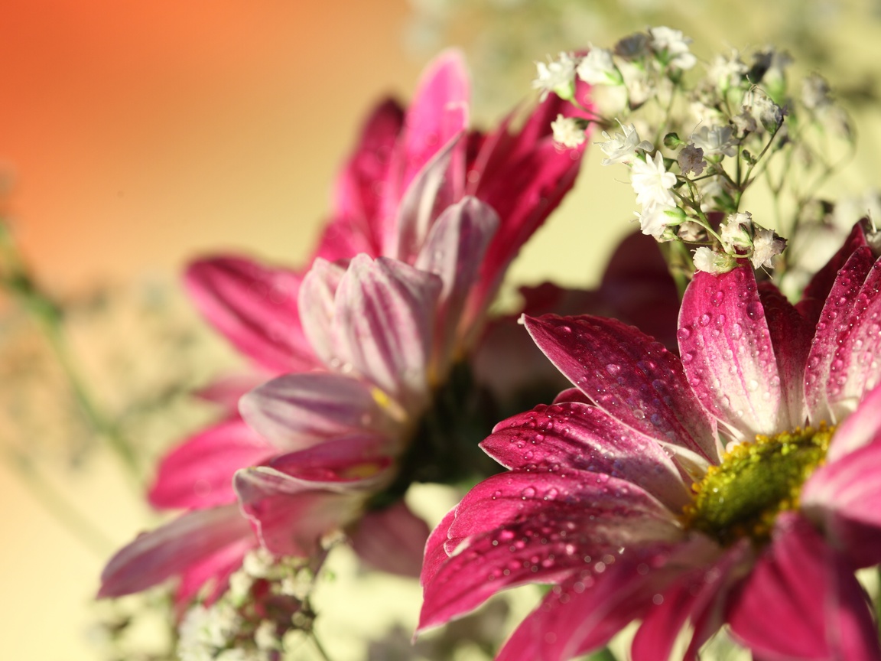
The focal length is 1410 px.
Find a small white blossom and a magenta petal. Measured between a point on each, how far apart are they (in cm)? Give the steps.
Small white blossom: pixel (652, 183), depth ≈ 13.9 cm
Magenta petal: pixel (538, 535), depth ≈ 13.3 cm
Offset across the image ≈ 3.6 cm
Depth offset = 13.9 - 13.3 = 0.6 cm
Total distance = √(offset across the image² + depth offset²) = √(3.6² + 0.6²) = 3.6 cm
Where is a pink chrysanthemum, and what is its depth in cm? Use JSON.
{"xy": [351, 343], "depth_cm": 16.5}
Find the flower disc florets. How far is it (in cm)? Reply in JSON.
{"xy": [757, 485], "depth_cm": 14.0}
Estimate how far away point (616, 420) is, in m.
0.143
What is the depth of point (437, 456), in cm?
18.1
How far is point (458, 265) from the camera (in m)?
0.165
